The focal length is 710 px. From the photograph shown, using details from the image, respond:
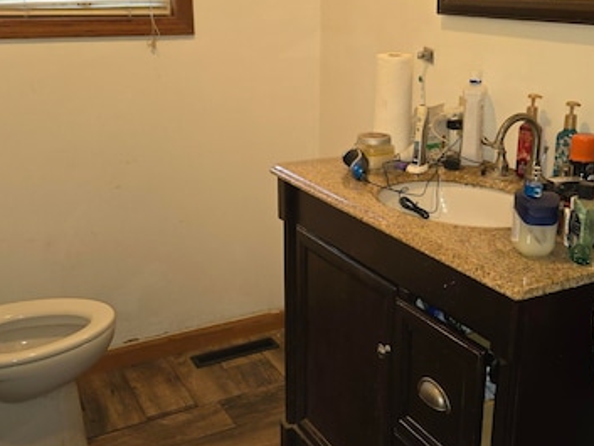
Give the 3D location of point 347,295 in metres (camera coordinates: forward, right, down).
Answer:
(1.69, 0.12, 0.17)

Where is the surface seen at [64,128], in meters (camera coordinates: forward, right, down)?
(2.38, -0.76, -0.31)

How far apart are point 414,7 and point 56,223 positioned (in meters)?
1.38

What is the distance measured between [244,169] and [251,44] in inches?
18.1

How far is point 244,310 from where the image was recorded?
290cm

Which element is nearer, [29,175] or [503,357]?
[503,357]

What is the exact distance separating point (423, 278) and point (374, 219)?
6.4 inches

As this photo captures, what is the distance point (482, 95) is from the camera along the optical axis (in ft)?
6.04

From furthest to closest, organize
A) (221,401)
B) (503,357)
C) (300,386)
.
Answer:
(221,401), (300,386), (503,357)

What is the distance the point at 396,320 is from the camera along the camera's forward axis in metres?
1.50

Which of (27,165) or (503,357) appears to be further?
(27,165)

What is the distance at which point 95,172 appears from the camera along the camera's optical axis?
2.47m

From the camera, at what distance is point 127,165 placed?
2.52m

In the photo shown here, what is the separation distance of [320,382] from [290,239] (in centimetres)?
39

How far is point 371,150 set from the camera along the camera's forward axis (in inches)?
69.7

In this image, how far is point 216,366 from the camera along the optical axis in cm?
271

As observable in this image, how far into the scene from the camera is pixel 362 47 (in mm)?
2411

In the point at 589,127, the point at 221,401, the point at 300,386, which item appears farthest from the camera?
the point at 221,401

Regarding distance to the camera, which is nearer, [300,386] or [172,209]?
[300,386]

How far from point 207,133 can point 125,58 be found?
1.28ft

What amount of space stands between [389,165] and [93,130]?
3.68 feet

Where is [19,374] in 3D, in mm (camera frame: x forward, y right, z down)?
(1955, -742, 406)

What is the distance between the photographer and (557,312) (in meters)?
1.21
